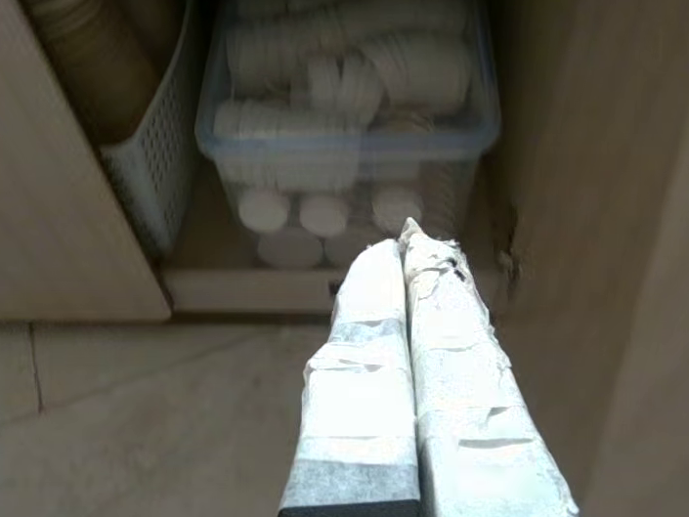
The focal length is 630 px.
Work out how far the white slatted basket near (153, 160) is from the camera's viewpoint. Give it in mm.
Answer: 725mm from the camera.
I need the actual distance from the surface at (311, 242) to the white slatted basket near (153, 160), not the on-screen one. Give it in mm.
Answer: It's about 204mm.
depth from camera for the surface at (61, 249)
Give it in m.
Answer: It's about 0.685m away.
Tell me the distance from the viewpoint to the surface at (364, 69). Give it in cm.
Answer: It's 69.3cm away.
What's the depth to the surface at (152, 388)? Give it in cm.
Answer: Maybe 80.1cm.
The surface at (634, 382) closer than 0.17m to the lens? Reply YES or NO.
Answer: NO
